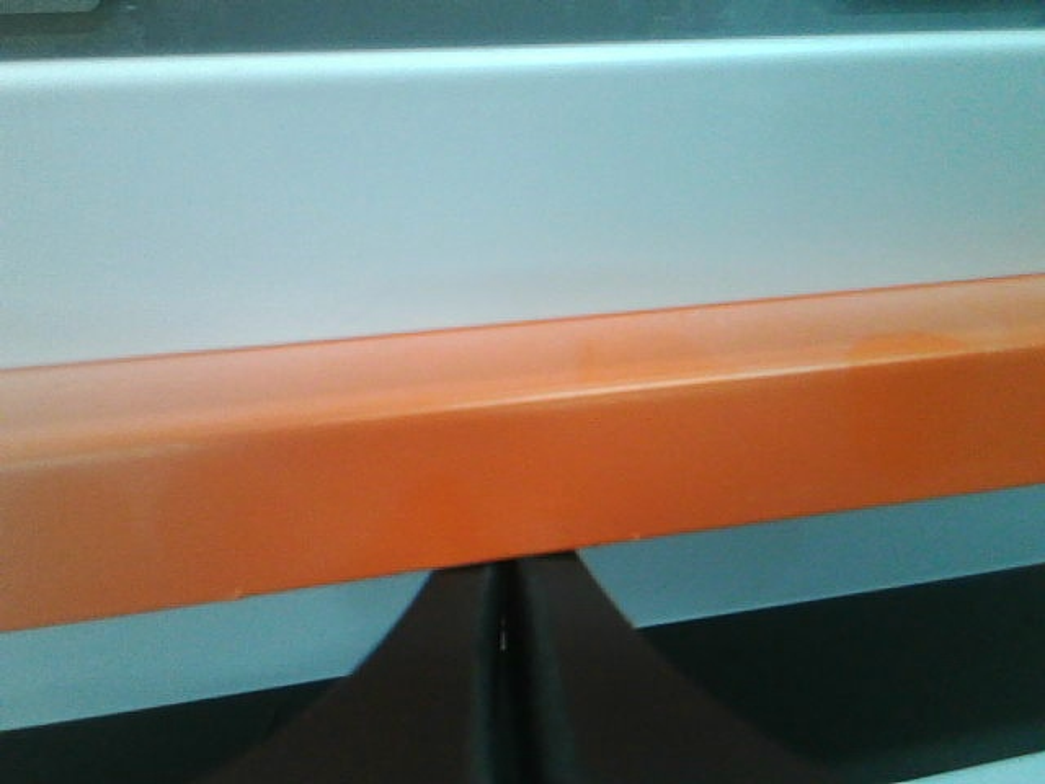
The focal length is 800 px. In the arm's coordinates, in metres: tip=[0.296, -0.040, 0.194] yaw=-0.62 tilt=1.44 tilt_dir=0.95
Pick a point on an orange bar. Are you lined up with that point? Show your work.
Orange bar: at (490, 474)
Spot straight below the gripper: (506, 558)
Offset right in the image: about -0.002 m
Offset up in the image: about -0.015 m, ignoring height (the point only appears above the landing spot because of the viewpoint)
Image right, in the arm's axes = (cos(yaw), sin(yaw)) = (cos(-0.62), sin(-0.62)) = (0.814, -0.581)
Image up, in the arm's axes = (-sin(yaw), cos(yaw)) = (0.581, 0.814)
Move = offset right * image right + offset up * image up = -0.002 * (0.814, -0.581) + (-0.015) * (0.581, 0.814) = (-0.010, -0.011) m
New position = tip + move = (0.296, -0.040) + (-0.010, -0.011) = (0.286, -0.051) m
Distance to move = sqrt((-0.010)^2 + (-0.011)^2) = 0.015 m
Lined up (within 0.02 m)? 0.015 < 0.02, so yes
